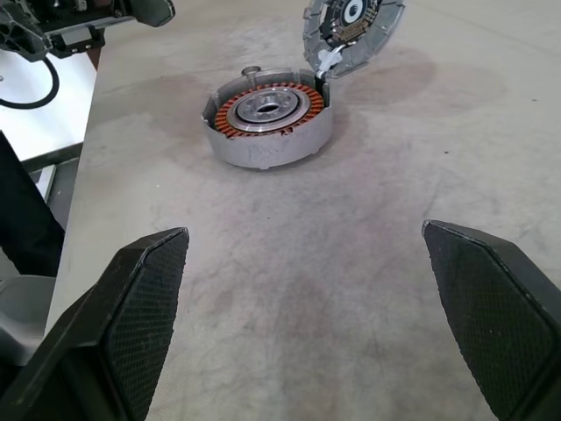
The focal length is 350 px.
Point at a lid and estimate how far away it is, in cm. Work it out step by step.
Location: (345, 31)
Endpoints: (303, 39), (387, 39)
Size in the image = 387 - 303 = 84 px
True size ≈ 5.8 cm
Distance from the camera = focal length × true size / size in the image = 350 × 5.8 / 84 = 24.2 cm
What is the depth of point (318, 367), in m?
0.146
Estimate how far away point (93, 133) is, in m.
0.327
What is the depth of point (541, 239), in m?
0.164
